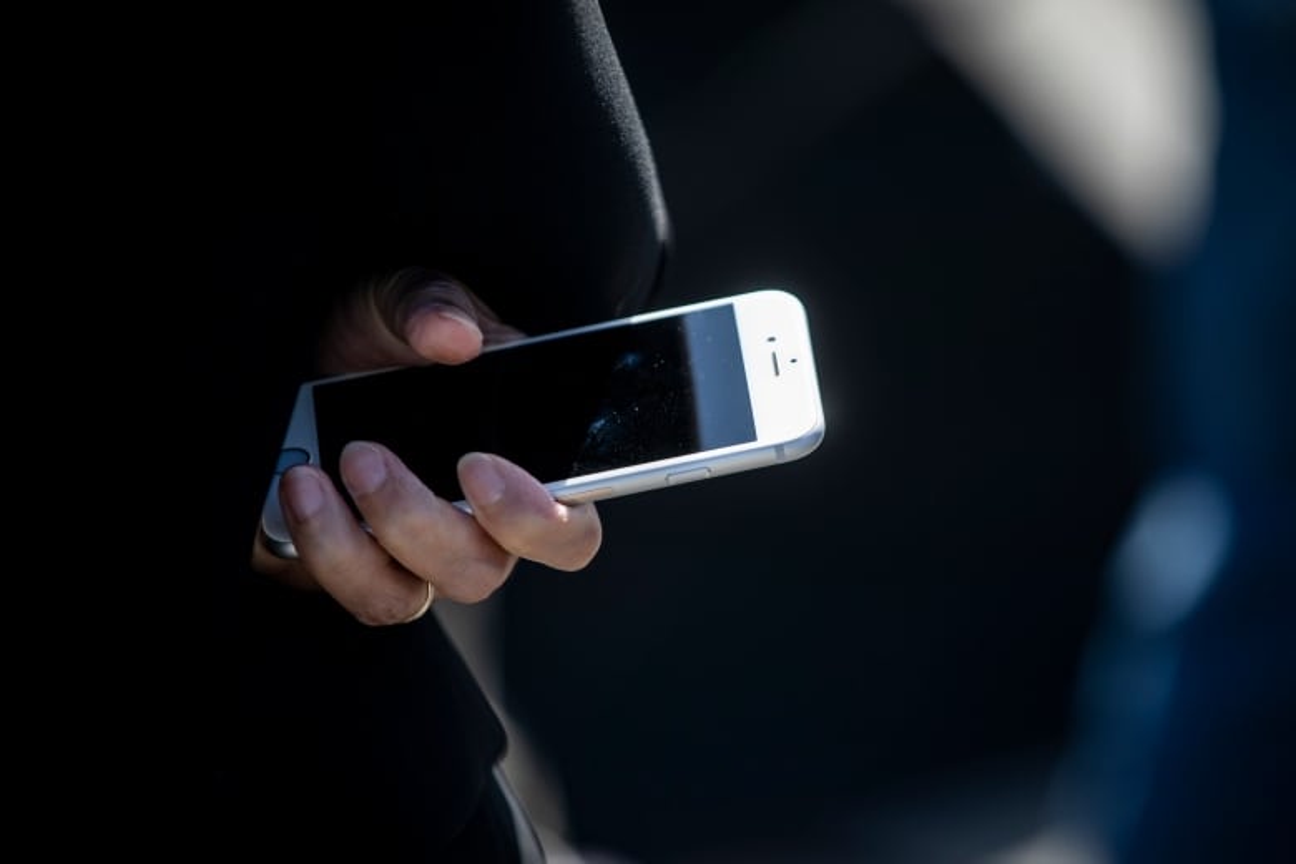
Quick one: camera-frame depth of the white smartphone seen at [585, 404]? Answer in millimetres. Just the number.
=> 460
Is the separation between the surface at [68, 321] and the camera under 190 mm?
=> Nope
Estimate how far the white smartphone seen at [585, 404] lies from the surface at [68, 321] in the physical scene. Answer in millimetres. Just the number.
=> 159
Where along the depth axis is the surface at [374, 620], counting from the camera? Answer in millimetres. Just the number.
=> 424
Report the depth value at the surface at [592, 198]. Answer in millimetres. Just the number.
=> 402
